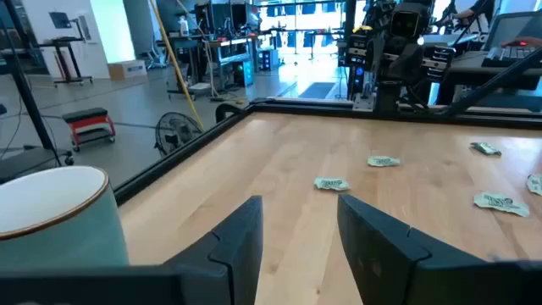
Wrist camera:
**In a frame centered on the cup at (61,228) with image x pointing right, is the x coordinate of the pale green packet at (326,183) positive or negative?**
positive

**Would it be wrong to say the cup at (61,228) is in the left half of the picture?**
no

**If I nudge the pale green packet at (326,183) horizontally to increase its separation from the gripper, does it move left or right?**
right

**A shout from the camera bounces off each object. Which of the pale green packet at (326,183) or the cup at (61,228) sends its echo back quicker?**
the cup

